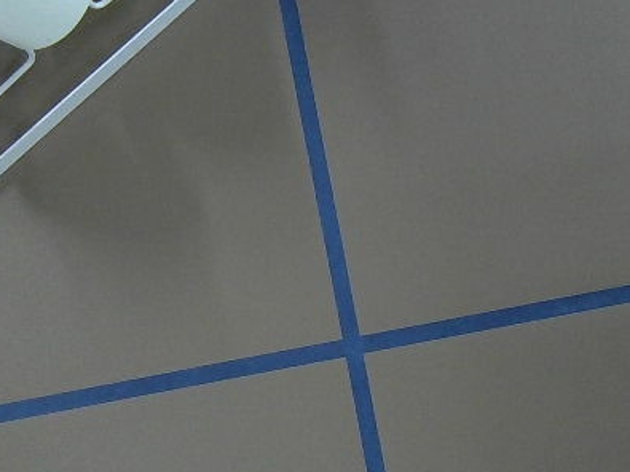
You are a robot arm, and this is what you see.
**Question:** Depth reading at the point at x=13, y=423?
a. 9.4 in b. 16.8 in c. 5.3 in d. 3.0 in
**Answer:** b

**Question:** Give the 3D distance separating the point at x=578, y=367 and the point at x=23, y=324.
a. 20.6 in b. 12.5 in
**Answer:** b

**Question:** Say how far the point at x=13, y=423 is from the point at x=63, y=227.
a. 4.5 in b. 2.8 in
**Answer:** a

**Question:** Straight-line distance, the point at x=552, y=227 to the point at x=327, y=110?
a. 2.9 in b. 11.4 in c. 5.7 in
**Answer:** c

